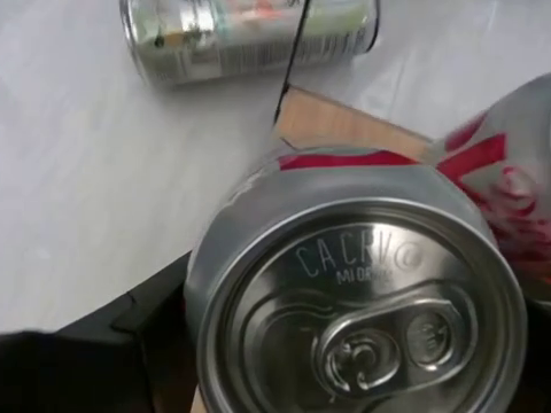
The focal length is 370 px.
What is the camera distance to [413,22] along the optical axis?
0.989 feet

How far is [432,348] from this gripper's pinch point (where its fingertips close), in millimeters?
52

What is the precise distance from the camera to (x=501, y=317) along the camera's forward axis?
0.058 metres

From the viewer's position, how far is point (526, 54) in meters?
0.307

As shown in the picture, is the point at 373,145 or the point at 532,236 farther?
the point at 373,145

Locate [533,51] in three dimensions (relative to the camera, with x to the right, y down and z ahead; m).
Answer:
(0.224, -0.135, 0.309)

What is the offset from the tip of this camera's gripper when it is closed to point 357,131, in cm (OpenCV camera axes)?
(3.4, -6.5, 11.7)

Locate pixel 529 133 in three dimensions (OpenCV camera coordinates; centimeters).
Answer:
(8.0, -2.3, 11.2)

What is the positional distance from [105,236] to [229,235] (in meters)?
0.207

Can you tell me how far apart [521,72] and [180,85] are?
0.921ft

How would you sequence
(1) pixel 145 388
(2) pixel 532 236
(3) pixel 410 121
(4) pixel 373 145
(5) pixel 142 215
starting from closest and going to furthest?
(1) pixel 145 388, (2) pixel 532 236, (4) pixel 373 145, (5) pixel 142 215, (3) pixel 410 121

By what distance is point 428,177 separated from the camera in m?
0.064

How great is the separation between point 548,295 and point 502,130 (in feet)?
0.219

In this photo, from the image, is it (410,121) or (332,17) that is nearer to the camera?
(332,17)

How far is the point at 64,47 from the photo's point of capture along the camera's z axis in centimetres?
26.2

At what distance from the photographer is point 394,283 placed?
5.6 centimetres

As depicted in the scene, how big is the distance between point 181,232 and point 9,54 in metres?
0.168

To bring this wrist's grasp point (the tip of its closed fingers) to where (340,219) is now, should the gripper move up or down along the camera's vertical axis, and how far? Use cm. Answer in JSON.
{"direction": "up", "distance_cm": 1.7}

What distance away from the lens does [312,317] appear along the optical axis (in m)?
0.057

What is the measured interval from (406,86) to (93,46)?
0.765 feet

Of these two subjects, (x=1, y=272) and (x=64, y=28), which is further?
(x=64, y=28)

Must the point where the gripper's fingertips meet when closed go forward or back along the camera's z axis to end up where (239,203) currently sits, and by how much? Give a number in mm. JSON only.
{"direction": "back", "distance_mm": 38}

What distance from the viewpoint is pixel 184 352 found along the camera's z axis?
0.073 meters

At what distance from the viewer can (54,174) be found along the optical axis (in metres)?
0.248

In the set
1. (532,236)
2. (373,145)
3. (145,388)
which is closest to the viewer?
(145,388)

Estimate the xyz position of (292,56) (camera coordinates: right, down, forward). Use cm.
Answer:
(1.1, -9.7, 24.0)

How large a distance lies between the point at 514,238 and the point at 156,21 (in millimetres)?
210
